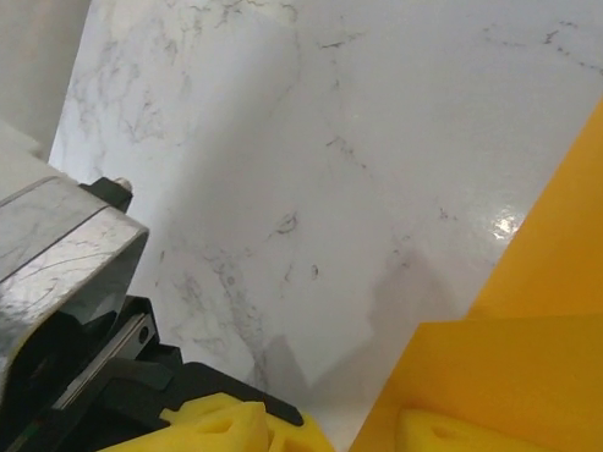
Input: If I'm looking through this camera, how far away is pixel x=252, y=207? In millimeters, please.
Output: Maybe 212 mm.
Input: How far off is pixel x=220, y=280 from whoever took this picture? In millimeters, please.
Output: It's roughly 223 mm from the lens.
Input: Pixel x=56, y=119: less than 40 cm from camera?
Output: no
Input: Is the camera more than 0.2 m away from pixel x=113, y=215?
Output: no
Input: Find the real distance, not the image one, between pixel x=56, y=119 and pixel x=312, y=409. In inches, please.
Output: Somewhere around 22.8 in.
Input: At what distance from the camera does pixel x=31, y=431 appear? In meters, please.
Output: That's 0.124 m.
